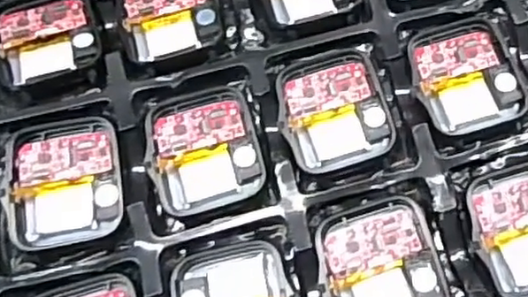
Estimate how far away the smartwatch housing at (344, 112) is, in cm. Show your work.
Endpoints: (315, 62), (350, 166)
Physical span ≈ 4.0 cm
Apparent span = √((350 - 315)² + (166 - 62)²) = 110 px
Focal length ≈ 630 px
Distance = focal length × physical span / apparent span = 630 × 4.0 / 110 = 22.9 cm
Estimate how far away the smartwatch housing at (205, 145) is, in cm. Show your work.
Endpoints: (148, 170), (258, 140)
Physical span ≈ 4.0 cm
Apparent span = √((258 - 148)² + (170 - 140)²) = 114 px
Distance = focal length × physical span / apparent span = 630 × 4.0 / 114 = 22.1 cm
